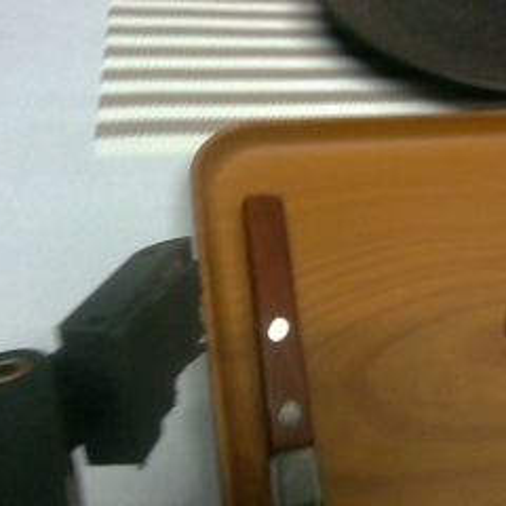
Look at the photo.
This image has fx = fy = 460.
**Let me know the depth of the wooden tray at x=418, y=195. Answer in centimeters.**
~20.5cm

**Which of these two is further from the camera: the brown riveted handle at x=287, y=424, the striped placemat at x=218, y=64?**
the striped placemat

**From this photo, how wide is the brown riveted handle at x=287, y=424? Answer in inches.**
~0.6in

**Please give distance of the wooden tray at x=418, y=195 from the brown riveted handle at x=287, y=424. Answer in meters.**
~0.120m

